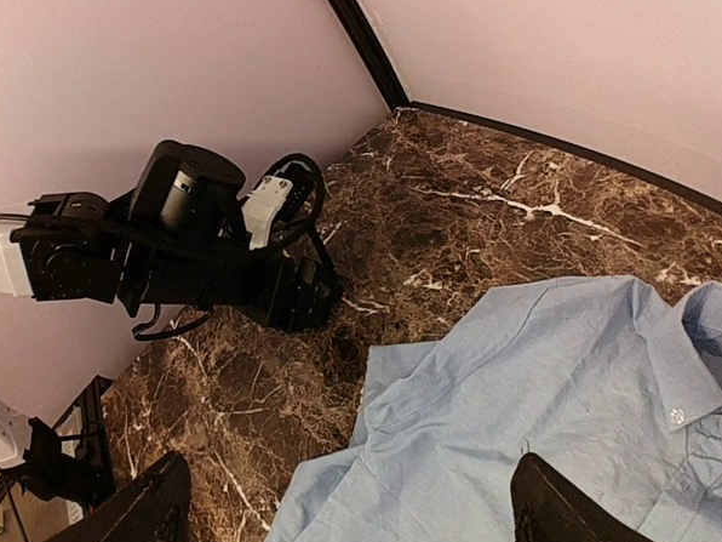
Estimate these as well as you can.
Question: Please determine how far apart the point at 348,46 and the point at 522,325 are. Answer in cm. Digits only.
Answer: 54.3

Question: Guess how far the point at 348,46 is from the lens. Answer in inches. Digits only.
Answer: 24.3

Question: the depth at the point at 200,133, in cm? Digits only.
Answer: 55.1

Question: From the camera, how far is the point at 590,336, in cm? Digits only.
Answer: 27.3

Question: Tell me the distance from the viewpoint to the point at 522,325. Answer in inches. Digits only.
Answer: 11.3

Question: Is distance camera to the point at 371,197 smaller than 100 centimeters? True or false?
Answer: true

